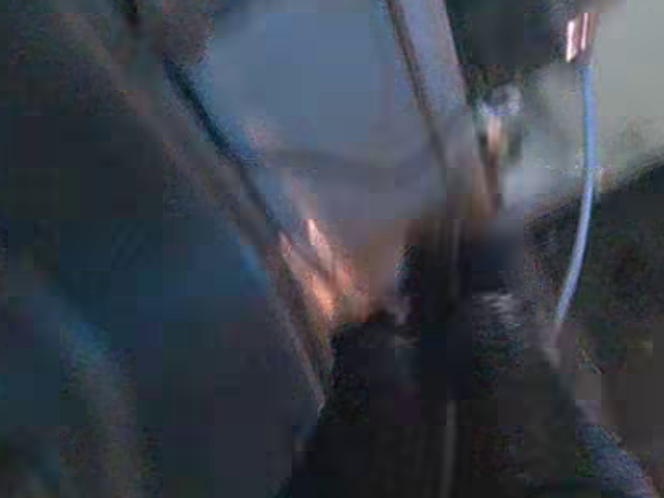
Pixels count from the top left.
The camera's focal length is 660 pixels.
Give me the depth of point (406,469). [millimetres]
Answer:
Roughly 61 millimetres from the viewpoint.
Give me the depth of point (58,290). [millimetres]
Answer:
Its depth is about 508 millimetres.
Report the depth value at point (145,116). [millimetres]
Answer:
467 millimetres or so.
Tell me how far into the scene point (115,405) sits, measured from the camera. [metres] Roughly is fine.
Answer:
Somewhere near 0.53 metres.
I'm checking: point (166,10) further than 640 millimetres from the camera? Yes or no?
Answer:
No
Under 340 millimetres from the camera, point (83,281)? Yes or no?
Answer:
No
